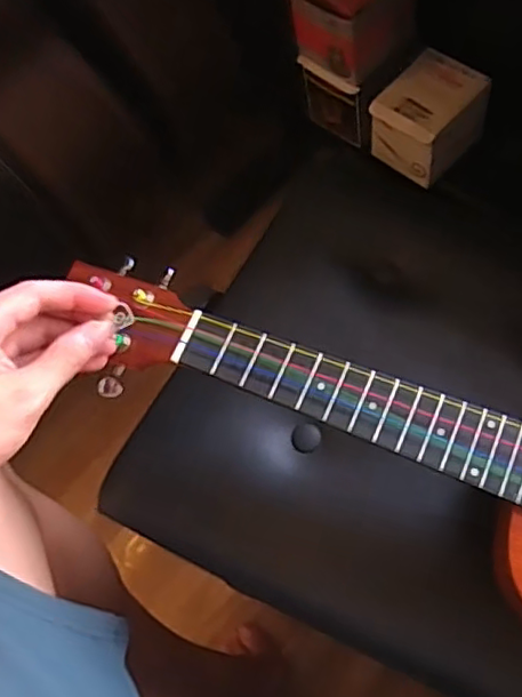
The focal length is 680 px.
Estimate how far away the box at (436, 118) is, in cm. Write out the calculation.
Endpoints: (475, 70), (383, 162)
Actual size ~ 20.2 cm
Size in the image = sqrt((475 - 383)**2 + (162 - 70)**2) = 130 px
Distance = focal length * actual size / size in the image = 680 * 20.2 / 130 = 105.7 cm
